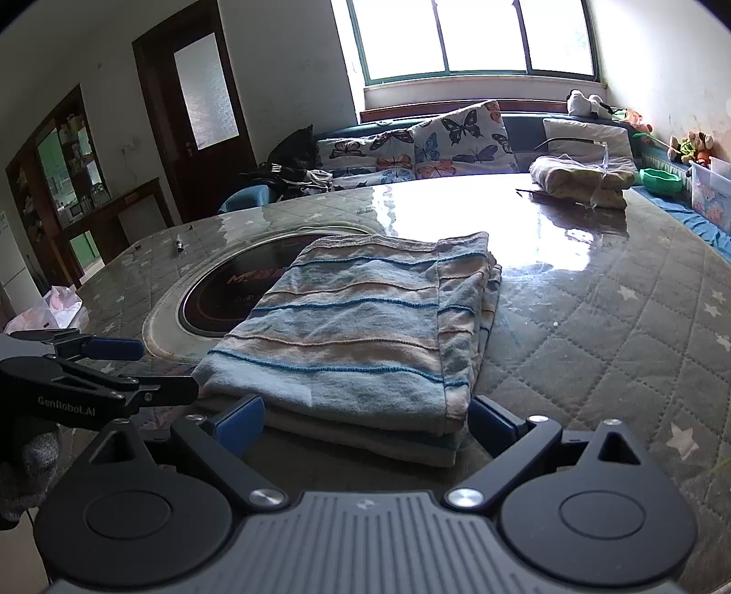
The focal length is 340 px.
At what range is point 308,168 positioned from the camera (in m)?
1.882

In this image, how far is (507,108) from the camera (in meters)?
1.941

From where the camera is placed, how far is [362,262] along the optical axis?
0.990 feet

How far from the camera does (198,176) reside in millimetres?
2480

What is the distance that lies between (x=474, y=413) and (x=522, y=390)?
0.097 m

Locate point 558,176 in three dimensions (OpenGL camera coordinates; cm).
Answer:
(28.8, 20.9, -41.7)

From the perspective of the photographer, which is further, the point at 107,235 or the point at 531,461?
the point at 107,235

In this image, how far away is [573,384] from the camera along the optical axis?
0.184 meters

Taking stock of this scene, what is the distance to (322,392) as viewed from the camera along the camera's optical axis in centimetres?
19.0

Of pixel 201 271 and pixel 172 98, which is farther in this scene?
pixel 172 98

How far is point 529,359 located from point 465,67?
9.597ft

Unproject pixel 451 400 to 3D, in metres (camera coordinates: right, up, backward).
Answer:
(0.043, -0.042, -0.161)

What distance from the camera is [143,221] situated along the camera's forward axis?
2542 millimetres

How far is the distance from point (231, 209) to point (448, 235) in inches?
55.89

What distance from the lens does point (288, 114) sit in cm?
196.0

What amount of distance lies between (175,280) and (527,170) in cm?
195.5

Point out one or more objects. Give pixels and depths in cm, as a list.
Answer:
- round cooktop (214, 297): 39.2 cm
- table (640, 347): 19.1 cm

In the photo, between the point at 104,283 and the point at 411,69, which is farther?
the point at 411,69
